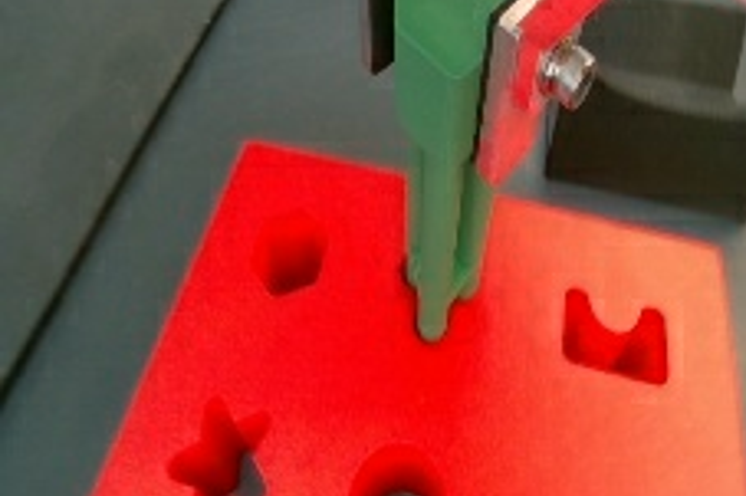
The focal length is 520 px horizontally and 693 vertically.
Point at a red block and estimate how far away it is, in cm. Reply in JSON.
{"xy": [566, 461], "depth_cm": 18.6}
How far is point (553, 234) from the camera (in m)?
0.231
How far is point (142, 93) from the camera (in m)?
0.328
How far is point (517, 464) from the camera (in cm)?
18.5
